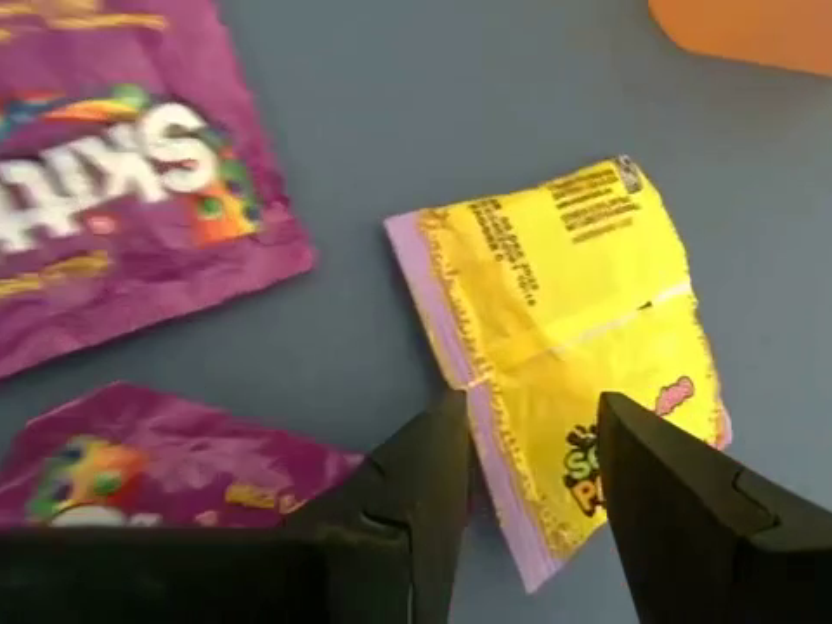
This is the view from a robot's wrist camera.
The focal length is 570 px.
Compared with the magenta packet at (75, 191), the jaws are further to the right in the image.
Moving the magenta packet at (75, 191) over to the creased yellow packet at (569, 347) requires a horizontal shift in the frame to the right.
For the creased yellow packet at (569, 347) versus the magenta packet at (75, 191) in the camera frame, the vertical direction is down.
